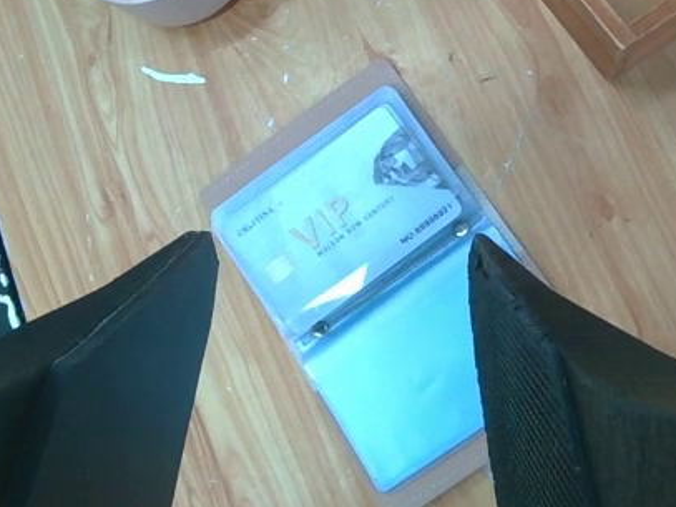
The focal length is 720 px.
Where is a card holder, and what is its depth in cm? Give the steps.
Pixel: (351, 210)
Endpoints: (290, 351), (503, 221)
Apparent size = sqrt((503 - 290)**2 + (351 - 221)**2) = 250 px
Actual size ~ 10.2 cm
Distance from the camera = focal length * actual size / apparent size = 720 * 10.2 / 250 = 29.4 cm
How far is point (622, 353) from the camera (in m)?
0.09
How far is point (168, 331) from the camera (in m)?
0.12
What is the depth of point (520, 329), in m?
0.10
